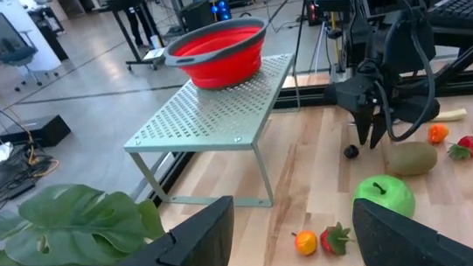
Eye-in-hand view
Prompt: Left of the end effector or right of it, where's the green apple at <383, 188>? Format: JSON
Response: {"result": "right"}

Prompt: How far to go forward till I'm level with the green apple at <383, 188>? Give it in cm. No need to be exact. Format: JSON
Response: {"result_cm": 23}

